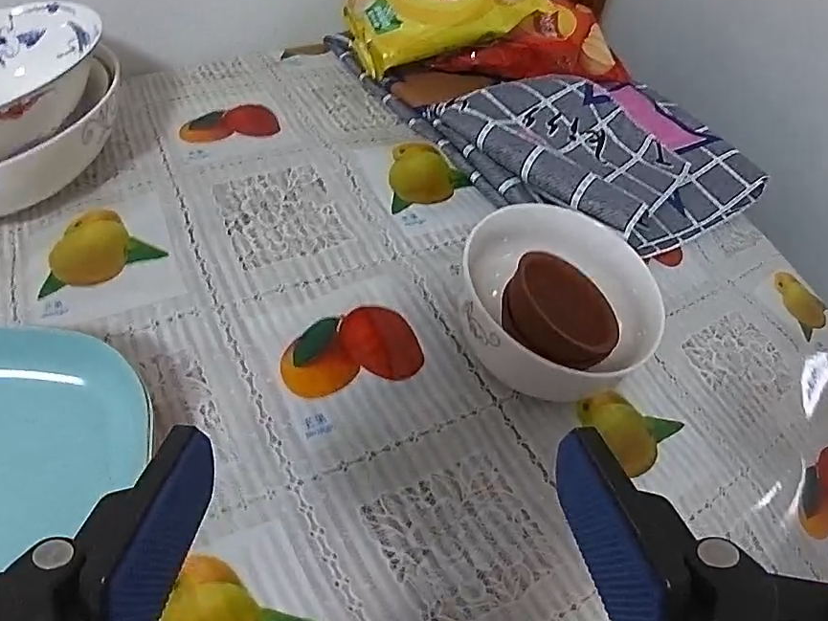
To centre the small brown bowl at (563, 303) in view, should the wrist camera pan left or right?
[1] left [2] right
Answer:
2
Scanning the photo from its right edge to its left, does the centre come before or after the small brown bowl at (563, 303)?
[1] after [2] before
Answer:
1
